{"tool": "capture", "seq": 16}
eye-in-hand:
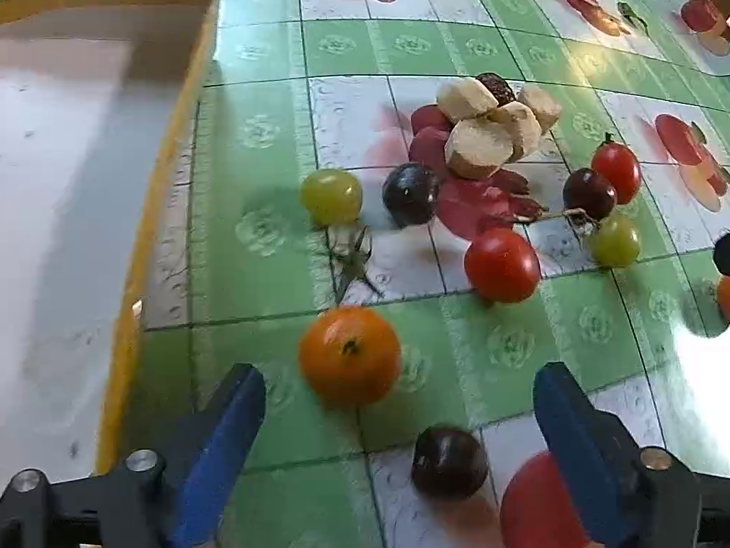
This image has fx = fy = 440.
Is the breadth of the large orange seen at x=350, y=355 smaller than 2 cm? nope
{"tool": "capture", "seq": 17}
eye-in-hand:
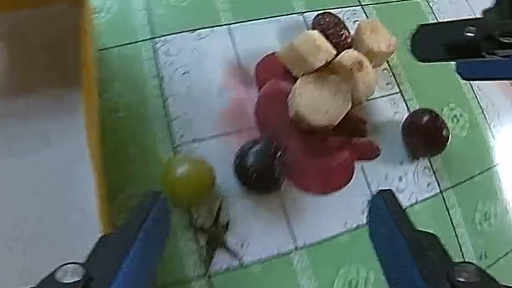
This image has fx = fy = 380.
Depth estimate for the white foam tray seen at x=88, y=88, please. 15.6 cm
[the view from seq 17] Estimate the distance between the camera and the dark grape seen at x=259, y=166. 17.6 cm
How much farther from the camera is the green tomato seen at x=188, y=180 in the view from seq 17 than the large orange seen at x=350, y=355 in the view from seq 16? 3.1 cm
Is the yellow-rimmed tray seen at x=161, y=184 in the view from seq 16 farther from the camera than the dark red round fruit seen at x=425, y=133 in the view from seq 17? nope
